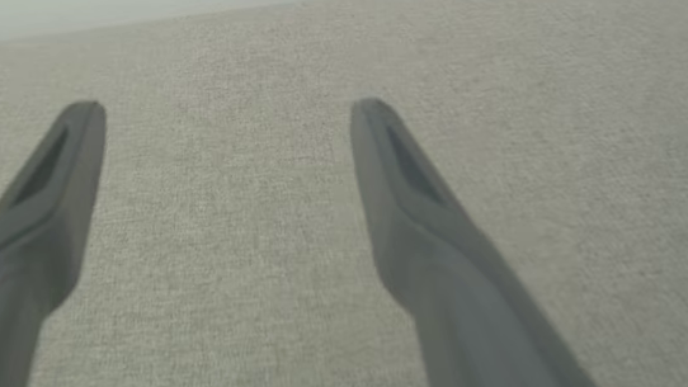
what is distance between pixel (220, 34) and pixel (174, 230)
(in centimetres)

Looks like 17.5 centimetres.

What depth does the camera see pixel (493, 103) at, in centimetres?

Looks like 30.7 centimetres.

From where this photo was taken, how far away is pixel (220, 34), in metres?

Somewhere near 0.382 metres.

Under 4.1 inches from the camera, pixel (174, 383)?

Nope

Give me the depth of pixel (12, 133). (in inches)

Depth: 12.0 inches.

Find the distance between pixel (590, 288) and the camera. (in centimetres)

It's about 23.0 centimetres away.

